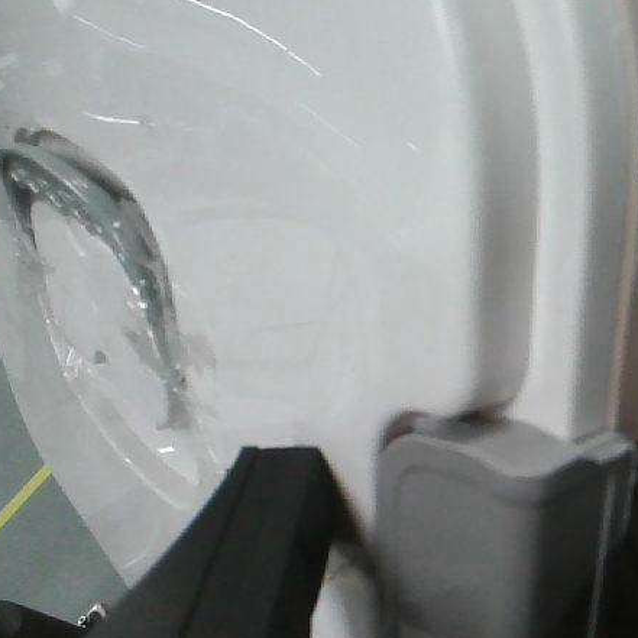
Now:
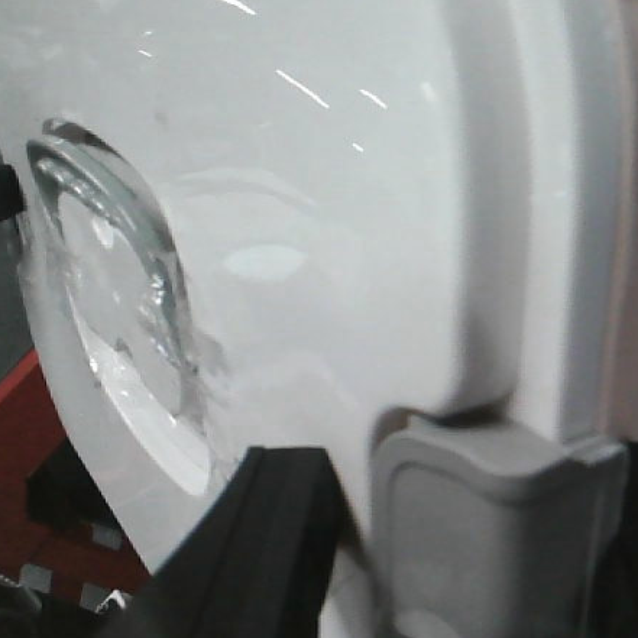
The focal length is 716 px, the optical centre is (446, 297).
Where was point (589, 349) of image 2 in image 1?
[607, 346]
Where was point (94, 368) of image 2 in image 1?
[69, 381]
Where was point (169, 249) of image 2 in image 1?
[156, 258]
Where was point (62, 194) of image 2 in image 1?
[36, 203]
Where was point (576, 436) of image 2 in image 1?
[587, 434]
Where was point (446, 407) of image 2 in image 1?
[457, 408]
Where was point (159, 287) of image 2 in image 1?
[145, 295]
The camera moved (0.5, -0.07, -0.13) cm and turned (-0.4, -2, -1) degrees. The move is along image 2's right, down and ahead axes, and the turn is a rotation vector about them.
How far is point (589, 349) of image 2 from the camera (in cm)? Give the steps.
Same point in image 1: (607, 346)
Lens distortion: small
Without the rotation = (607, 346) rotated by (0.4, 2, 1) degrees = (633, 344)
Shift in x = 633 − 589 = 44 px
Pixels from centre = 633 − 446 = 187 px
Depth = (focal length × move right − pixels from centre × move ahead) ÷ shift = (716 × 0.5 − 187 × (-0.13)) ÷ 44 = (358 − (-24.31)) ÷ 44 = 382.31 ÷ 44 = 8.7 cm
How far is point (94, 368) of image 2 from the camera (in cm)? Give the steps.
Same point in image 1: (69, 381)
Lens distortion: small
Without the rotation = (69, 381) rotated by (0.4, 2, 1) degrees = (99, 368)
Shift in x = 99 − 94 = 5 px, too small to triangulate
Depth ≈ 32.1 cm
